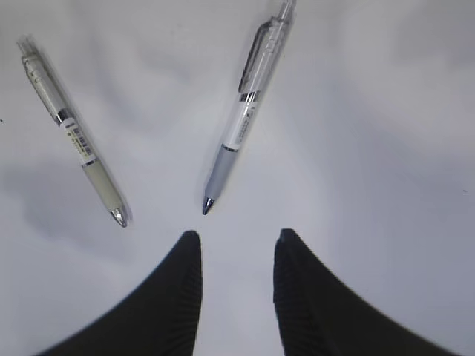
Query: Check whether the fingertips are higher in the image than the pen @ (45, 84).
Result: no
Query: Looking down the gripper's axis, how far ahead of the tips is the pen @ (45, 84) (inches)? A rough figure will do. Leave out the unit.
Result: 6
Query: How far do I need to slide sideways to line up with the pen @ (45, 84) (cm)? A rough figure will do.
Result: left by 13
